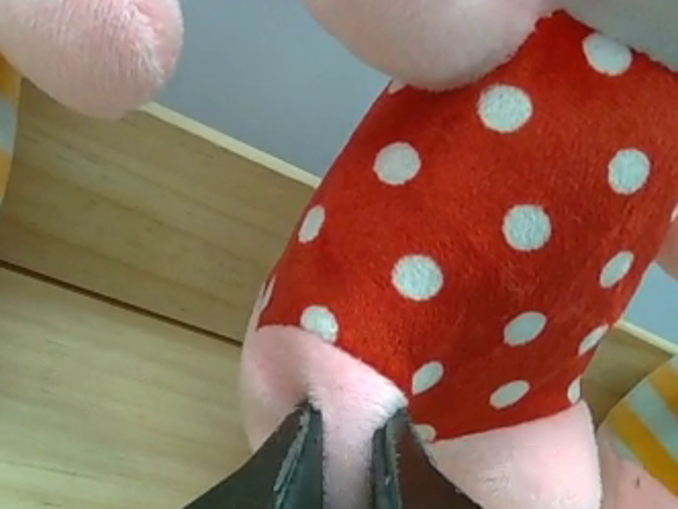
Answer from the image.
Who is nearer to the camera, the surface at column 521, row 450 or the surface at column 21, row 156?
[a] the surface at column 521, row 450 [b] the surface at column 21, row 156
a
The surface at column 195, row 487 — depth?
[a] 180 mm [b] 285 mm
a
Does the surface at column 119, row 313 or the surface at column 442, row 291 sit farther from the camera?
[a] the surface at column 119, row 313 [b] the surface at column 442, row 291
a
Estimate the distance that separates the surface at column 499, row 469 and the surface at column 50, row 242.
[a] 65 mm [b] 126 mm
b
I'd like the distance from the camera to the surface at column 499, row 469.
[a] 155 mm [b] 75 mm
a
